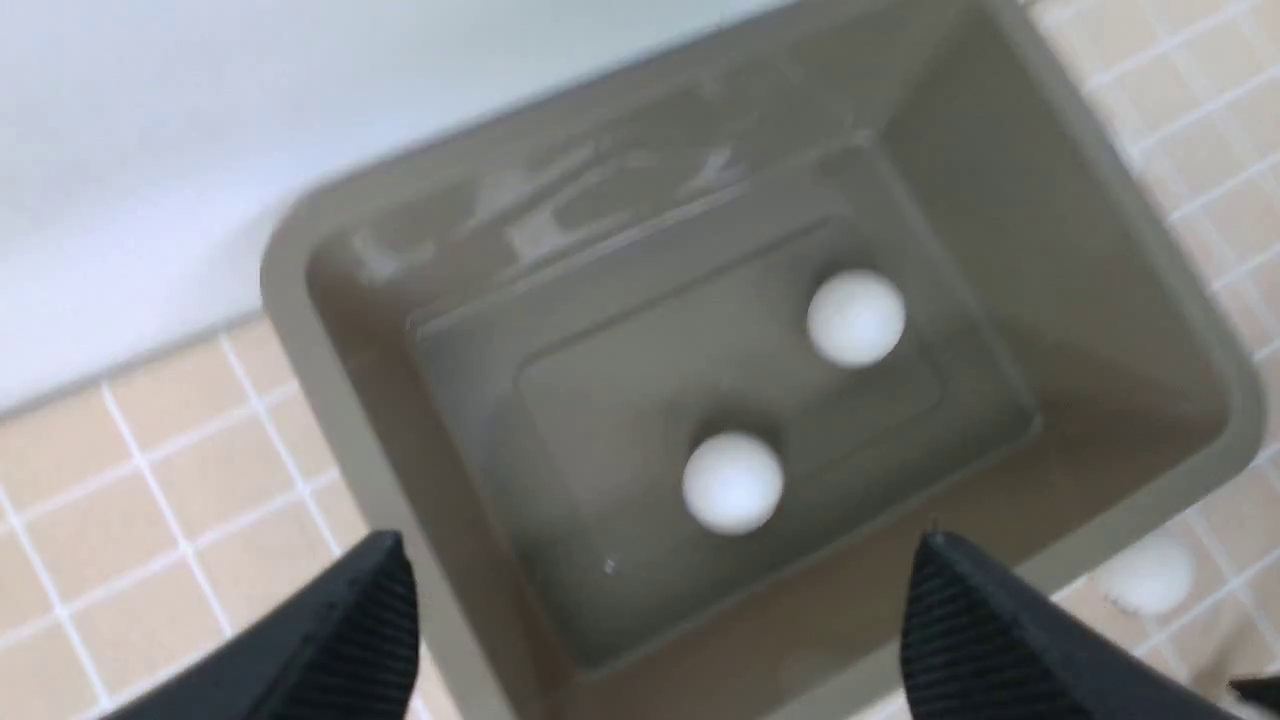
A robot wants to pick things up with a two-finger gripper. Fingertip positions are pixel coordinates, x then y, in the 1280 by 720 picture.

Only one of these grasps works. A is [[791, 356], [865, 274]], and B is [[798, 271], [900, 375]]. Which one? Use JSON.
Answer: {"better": "B", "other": "blocked"}

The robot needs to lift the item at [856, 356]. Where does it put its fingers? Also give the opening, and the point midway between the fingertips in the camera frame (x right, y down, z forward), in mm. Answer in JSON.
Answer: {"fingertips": [[800, 273], [887, 383]], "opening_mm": 60, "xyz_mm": [86, -19, 390]}

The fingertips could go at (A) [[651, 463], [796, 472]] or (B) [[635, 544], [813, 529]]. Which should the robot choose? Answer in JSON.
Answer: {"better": "A", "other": "slips"}

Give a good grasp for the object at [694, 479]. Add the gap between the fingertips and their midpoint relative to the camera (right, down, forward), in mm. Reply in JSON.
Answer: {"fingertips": [[694, 417], [754, 556]], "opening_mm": 61, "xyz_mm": [32, 47, 368]}

